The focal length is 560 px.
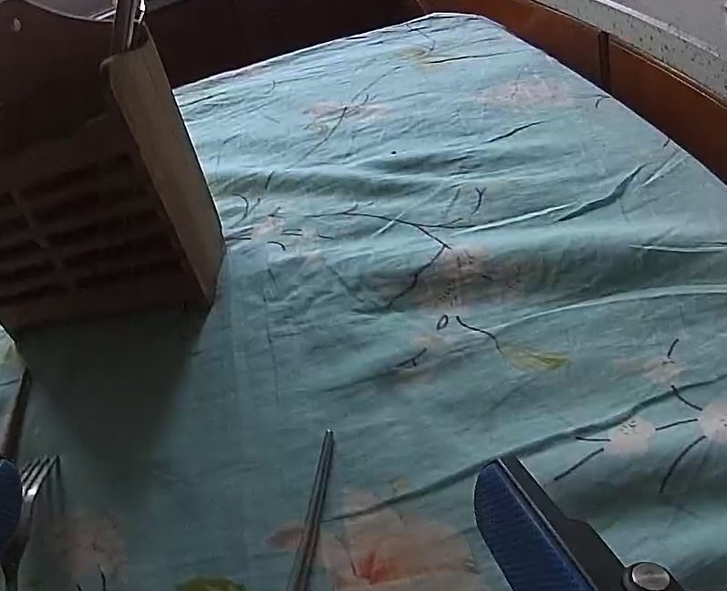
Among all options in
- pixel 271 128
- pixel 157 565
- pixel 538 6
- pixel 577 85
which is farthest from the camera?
pixel 538 6

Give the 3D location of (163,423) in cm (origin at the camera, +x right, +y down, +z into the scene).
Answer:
(-8.6, 5.7, 23.1)

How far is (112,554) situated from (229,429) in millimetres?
71

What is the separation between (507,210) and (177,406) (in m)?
0.197

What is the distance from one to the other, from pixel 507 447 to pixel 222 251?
202 millimetres

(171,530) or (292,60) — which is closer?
(171,530)

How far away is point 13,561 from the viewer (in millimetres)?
180

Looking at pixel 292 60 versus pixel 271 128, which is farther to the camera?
pixel 292 60

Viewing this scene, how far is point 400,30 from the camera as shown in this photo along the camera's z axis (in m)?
0.587

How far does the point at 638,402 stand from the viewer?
19.5 cm

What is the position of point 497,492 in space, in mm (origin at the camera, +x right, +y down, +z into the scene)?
(28, 39, 107)

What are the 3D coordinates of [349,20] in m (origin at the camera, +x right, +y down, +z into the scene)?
(-0.008, -0.649, 1.226)

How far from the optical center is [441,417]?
0.210 meters

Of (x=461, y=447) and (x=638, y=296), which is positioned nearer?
(x=461, y=447)

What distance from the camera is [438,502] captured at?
18.2cm

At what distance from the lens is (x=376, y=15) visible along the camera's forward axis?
1229mm

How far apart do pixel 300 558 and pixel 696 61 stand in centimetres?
38.8

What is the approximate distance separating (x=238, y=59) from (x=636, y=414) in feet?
4.178

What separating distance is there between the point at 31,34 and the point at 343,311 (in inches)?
8.70

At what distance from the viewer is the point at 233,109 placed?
496 mm

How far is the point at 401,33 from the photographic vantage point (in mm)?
582

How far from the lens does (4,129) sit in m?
0.219

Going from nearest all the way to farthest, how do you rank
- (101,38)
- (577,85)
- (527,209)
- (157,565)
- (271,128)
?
(157,565) → (101,38) → (527,209) → (577,85) → (271,128)
